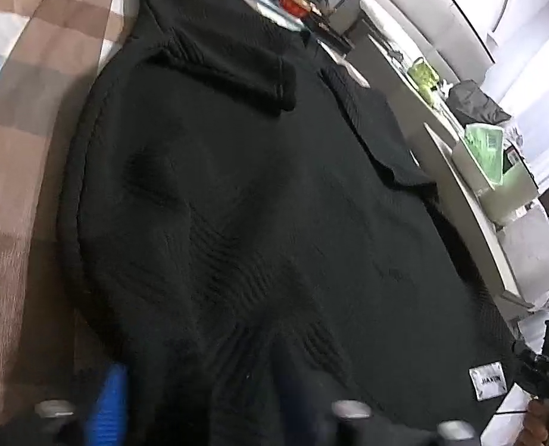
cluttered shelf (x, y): x=479, y=155
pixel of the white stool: no white stool in this image
